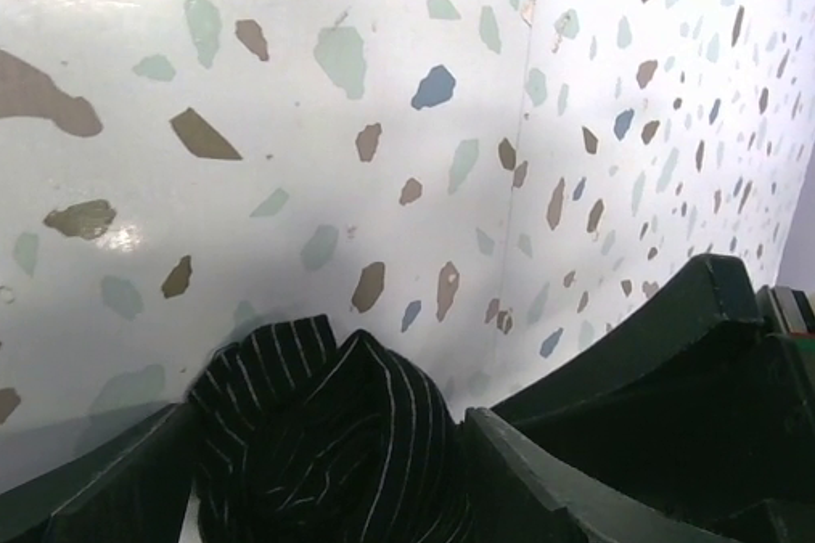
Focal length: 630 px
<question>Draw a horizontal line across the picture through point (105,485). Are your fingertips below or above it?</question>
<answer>above</answer>
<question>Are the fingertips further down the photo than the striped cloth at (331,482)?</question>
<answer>no</answer>
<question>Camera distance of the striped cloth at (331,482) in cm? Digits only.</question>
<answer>14.4</answer>
